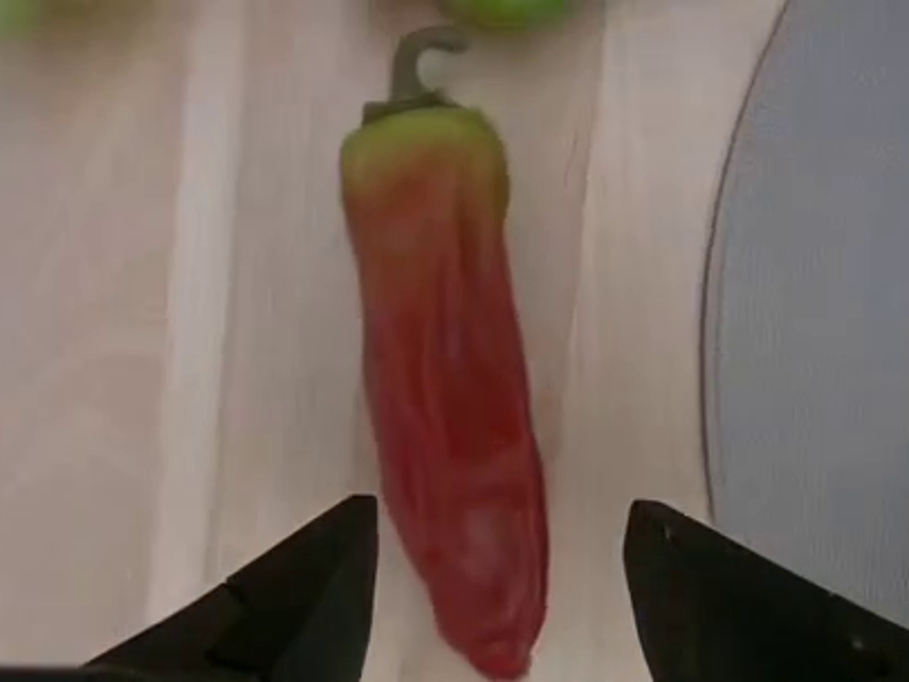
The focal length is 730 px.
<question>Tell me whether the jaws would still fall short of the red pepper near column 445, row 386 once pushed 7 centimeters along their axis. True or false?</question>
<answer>False.</answer>
